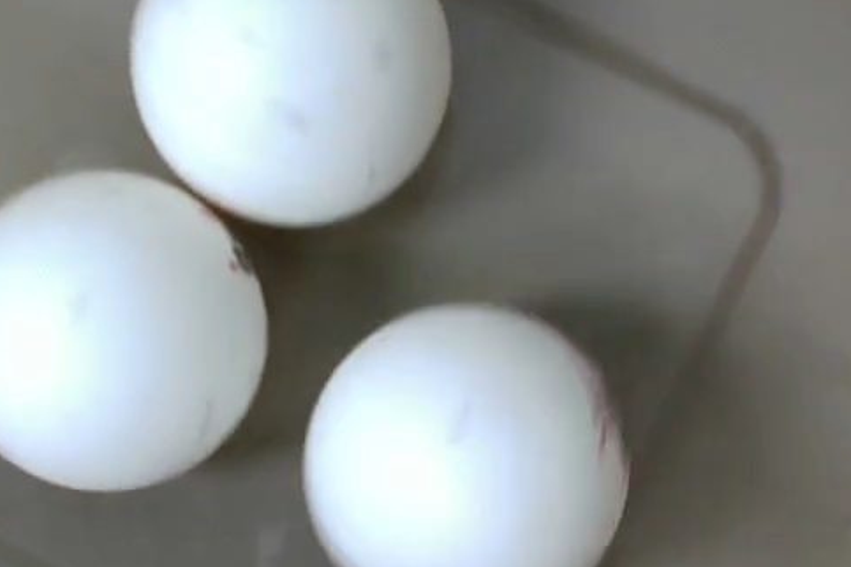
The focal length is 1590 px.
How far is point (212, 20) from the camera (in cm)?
18.8
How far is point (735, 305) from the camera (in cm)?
22.0
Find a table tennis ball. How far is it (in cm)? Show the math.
Position in the image: (289, 37)
Edges: (133, 61), (450, 61)
Span in the image = 450 − 133 = 317 px
Actual span ≈ 3.9 cm
Distance from the camera = focal length × actual span ÷ span in the image = 1590 × 3.9 ÷ 317 = 19.6 cm
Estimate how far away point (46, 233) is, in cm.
18.6
